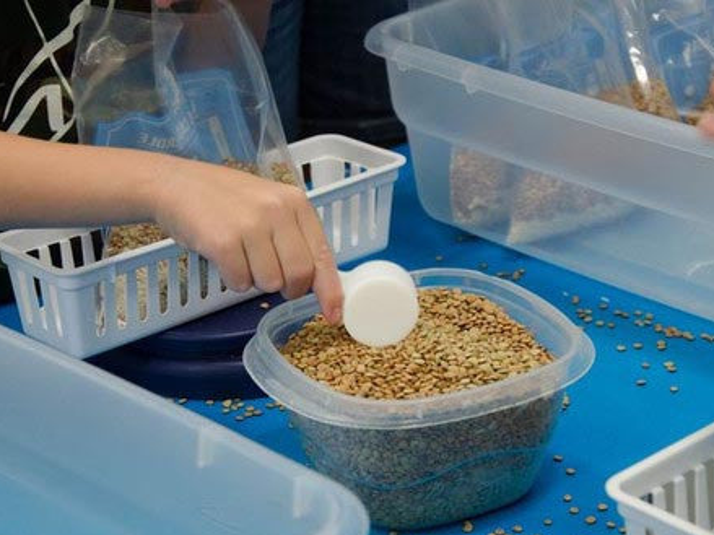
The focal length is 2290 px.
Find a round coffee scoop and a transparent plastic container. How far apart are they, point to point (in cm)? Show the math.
Round coffee scoop: pixel (379, 303), depth ≈ 109.8 cm
Transparent plastic container: pixel (430, 431), depth ≈ 107.9 cm
Difference across the image ≈ 6.5 cm
Depth difference = 109.8 − 107.9 = 1.9 cm
Total distance = √(difference across the image² + depth difference²) = √(6.5² + 1.9²) = 6.8 cm
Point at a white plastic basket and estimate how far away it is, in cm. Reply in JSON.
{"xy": [126, 311], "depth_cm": 121.3}
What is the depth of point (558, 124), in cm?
128.4
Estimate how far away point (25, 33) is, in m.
1.338
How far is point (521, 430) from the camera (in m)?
1.100
